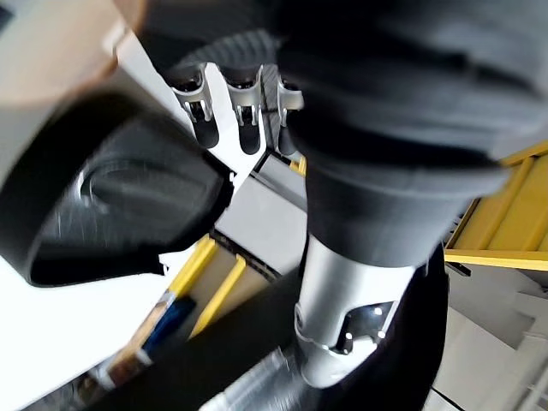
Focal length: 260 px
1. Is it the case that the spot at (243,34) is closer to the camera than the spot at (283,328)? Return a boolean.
True
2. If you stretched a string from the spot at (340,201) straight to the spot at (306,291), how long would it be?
The distance is about 41 mm.
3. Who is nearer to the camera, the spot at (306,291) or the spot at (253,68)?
The spot at (306,291), it seems.
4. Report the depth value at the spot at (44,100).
Roughly 149 mm.
